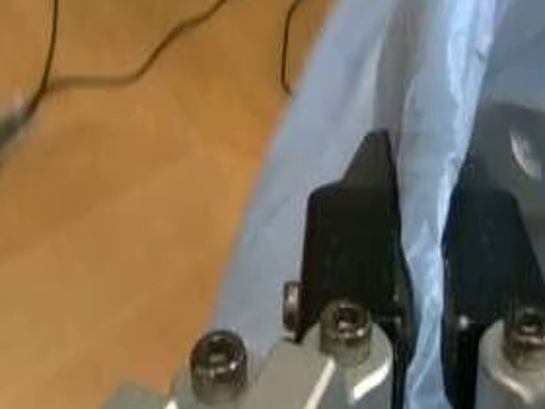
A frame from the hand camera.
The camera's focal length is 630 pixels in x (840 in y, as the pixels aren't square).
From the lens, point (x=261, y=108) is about 1145 millimeters away.
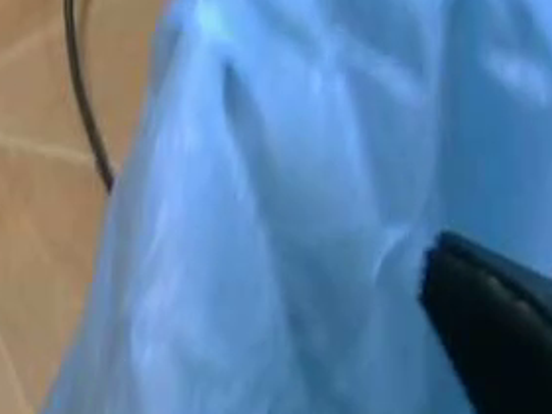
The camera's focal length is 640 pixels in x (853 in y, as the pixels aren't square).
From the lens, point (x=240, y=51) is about 113 millimeters away.
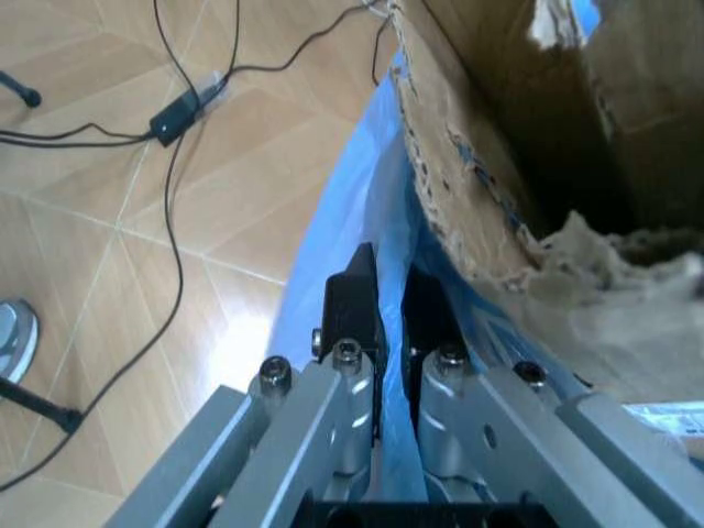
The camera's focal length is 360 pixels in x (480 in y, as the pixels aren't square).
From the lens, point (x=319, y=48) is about 1054 millimeters away.
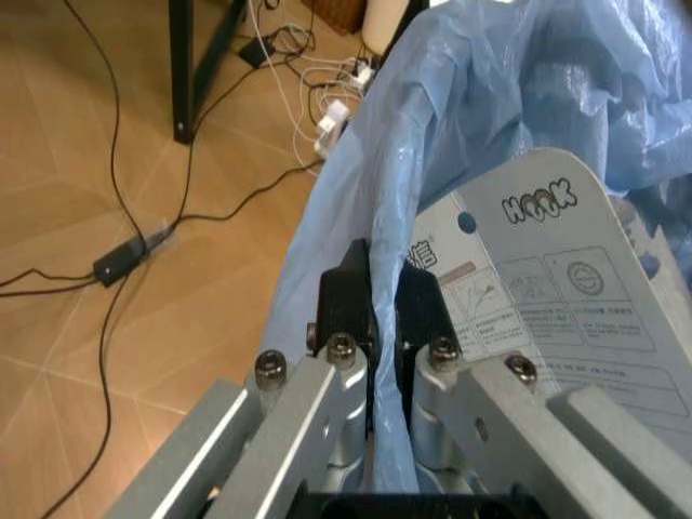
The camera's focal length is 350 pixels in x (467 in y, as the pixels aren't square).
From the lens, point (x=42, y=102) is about 1084 millimeters away.
